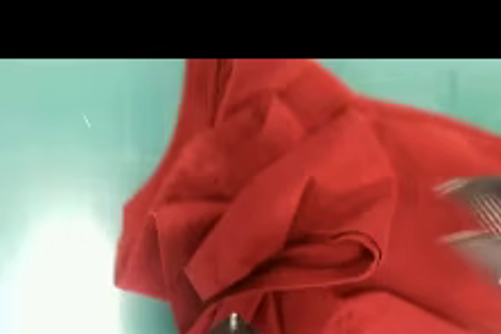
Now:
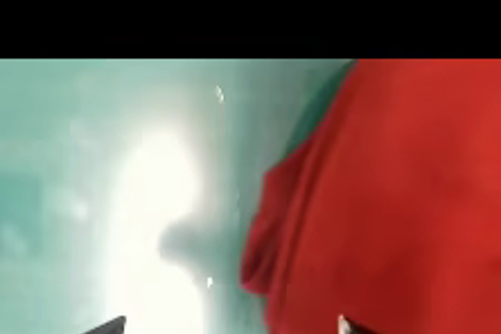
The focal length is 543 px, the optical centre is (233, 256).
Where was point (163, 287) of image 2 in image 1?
[44, 266]
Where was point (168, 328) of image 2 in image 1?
[49, 299]
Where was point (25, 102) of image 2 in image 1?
out of view
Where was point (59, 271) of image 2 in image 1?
out of view
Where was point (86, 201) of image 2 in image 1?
out of view
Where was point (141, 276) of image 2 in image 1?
[25, 257]
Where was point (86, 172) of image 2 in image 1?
out of view
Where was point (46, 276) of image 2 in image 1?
out of view
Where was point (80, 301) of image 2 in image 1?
out of view
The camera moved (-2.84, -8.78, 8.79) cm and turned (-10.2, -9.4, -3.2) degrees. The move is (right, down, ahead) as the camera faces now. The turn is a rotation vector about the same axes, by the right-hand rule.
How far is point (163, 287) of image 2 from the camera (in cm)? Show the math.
Same point in image 1: (44, 266)
Lens distortion: small
Without the rotation = (44, 266) rotated by (10.2, 9.4, 3.2) degrees = (140, 162)
Parallax in y = 162 − 287 = -125 px
Pixels from centre = 162 − 256 = -94 px
Depth = (focal length × move down − pixels from centre × move ahead) ÷ parallax = (543 × (-8.78) − (-94) × 8.79) ÷ (-125) = (-4767.54 − (-826.26)) ÷ (-125) = -3941.28 ÷ (-125) = 31.5 cm
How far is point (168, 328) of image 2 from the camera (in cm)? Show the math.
Same point in image 1: (49, 299)
Lens distortion: small
Without the rotation = (49, 299) rotated by (10.2, 9.4, 3.2) degrees = (144, 195)
Parallax in y = 195 − 328 = -133 px
Pixels from centre = 195 − 256 = -61 px
Depth = (focal length × move down − pixels from centre × move ahead) ÷ parallax = (543 × (-8.78) − (-61) × 8.79) ÷ (-133) = (-4767.54 − (-536.19)) ÷ (-133) = -4231.35 ÷ (-133) = 31.8 cm
